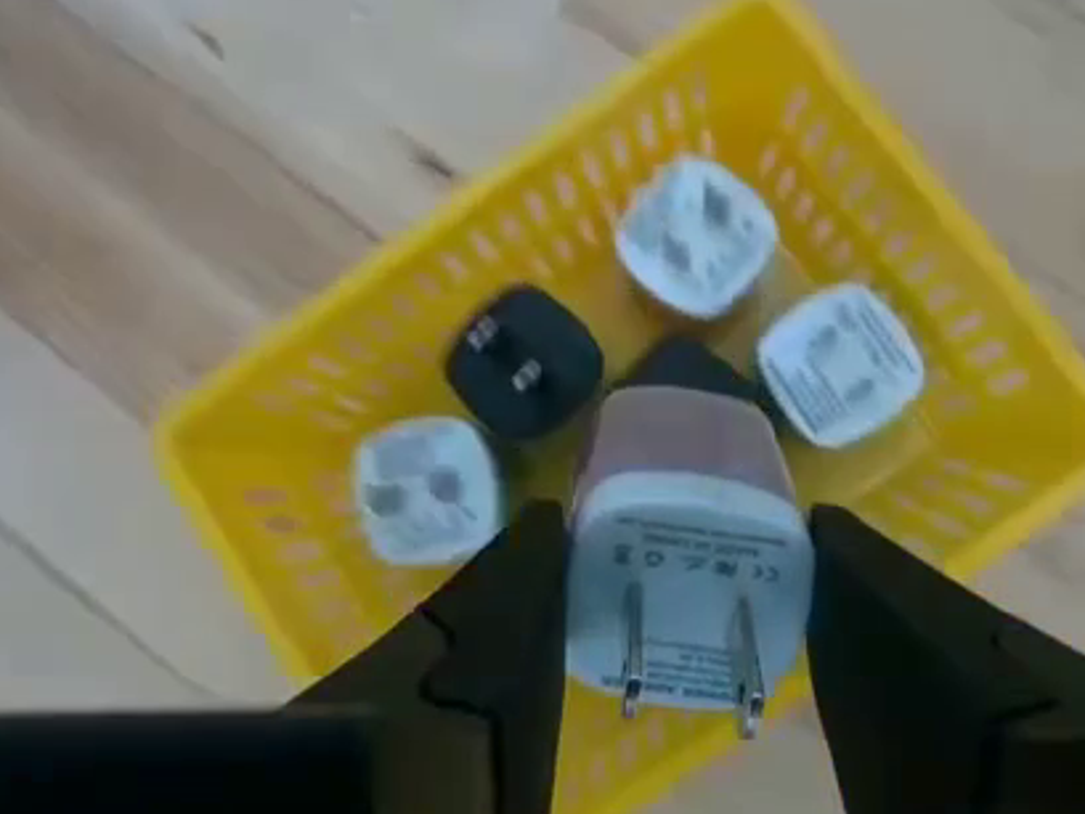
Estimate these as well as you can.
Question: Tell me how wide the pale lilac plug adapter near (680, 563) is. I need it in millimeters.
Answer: I'd estimate 26 mm.

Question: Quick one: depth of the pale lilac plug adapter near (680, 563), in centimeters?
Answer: I'd estimate 9.3 cm.

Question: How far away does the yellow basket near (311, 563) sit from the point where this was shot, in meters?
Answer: The yellow basket near (311, 563) sits about 0.177 m away.

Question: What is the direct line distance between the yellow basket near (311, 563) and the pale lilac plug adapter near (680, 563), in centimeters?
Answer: Approximately 10.9 cm.

